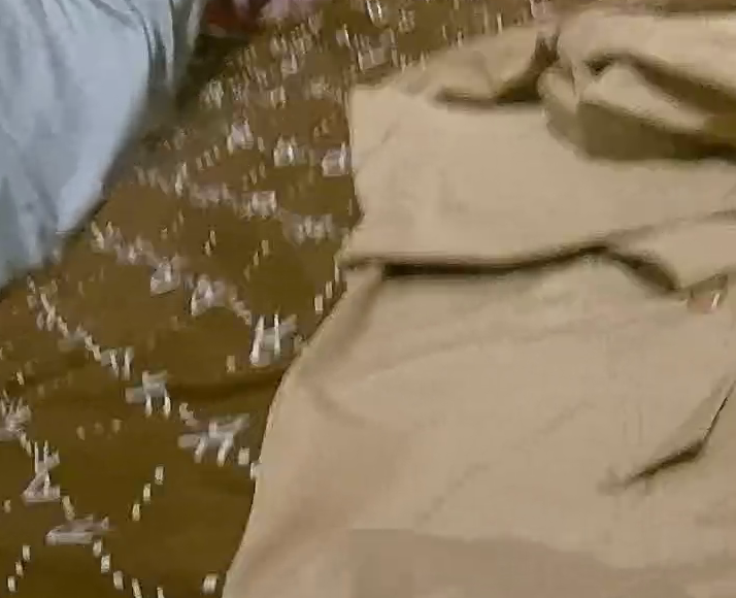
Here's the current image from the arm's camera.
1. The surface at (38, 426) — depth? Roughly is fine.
Roughly 39 cm.
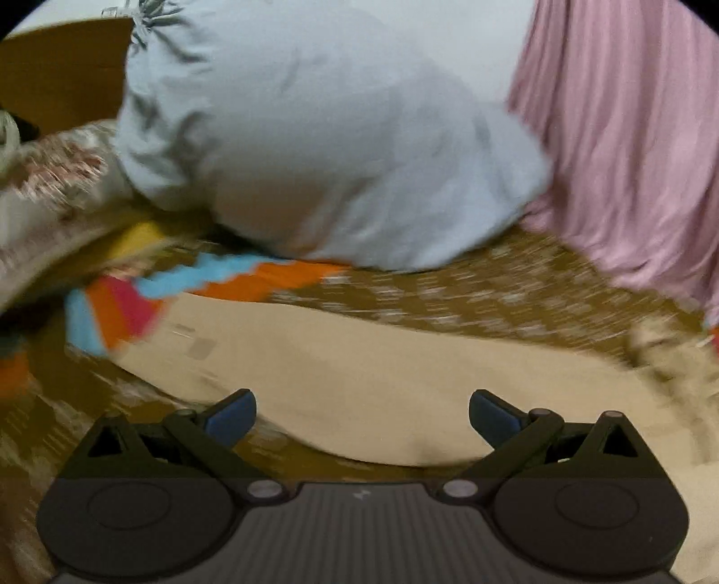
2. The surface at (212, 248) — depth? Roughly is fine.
Roughly 47 cm.
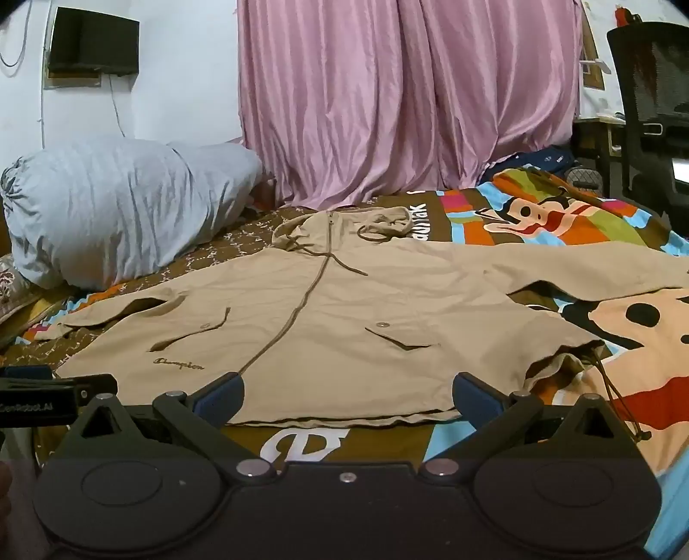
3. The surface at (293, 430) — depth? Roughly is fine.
Roughly 21 cm.
